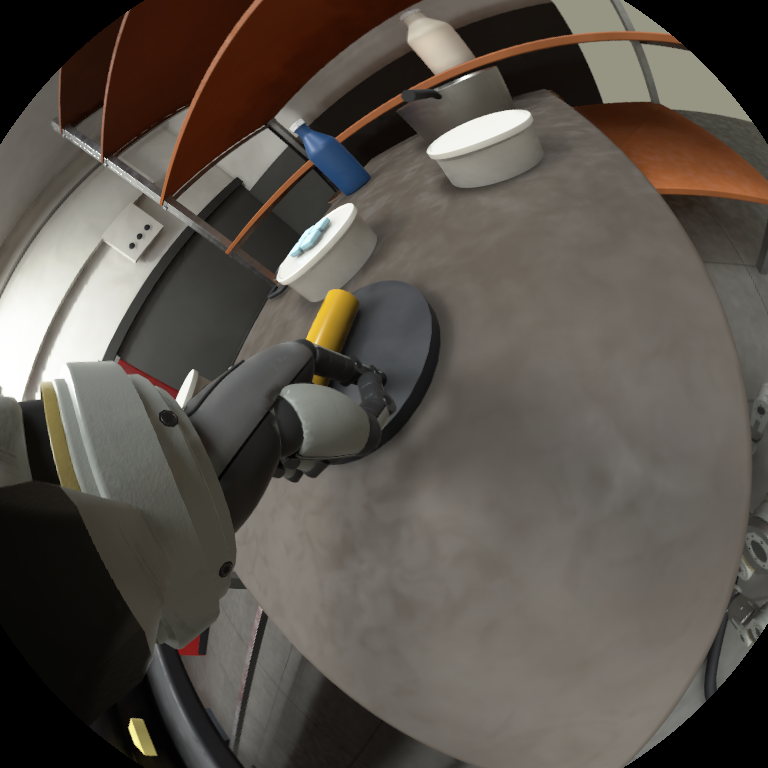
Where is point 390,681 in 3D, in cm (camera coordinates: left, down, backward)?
(-0.4, 18.0, -9.4)

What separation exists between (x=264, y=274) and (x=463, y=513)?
186.3cm

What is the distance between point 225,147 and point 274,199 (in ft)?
3.516

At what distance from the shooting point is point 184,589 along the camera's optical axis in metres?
0.024

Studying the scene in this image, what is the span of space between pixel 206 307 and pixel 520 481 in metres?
3.251

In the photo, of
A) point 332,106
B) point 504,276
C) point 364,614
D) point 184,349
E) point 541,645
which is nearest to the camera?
point 541,645

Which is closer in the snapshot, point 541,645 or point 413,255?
point 541,645

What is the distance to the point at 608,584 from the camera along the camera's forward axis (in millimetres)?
68

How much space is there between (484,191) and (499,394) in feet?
0.850

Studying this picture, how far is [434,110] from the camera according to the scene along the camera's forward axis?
352mm

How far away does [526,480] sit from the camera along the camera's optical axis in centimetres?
11.8

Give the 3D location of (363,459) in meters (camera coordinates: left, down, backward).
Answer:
(0.015, 0.054, -0.190)

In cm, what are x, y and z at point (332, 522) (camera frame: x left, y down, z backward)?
(3.8, 10.2, -18.0)

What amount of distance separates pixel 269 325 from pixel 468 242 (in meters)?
0.375

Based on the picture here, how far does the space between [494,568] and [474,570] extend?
11 mm

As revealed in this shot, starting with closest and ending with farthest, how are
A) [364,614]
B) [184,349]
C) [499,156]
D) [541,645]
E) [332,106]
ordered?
[541,645] < [364,614] < [499,156] < [332,106] < [184,349]

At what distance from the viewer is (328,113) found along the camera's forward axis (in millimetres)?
1587

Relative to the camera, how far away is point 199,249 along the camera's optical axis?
7.659 feet

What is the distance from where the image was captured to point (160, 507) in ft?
0.086

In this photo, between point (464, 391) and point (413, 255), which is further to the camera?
point (413, 255)

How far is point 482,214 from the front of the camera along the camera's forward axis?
23.2cm

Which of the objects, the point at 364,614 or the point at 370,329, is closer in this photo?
the point at 364,614

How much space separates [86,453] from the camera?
0.020 meters
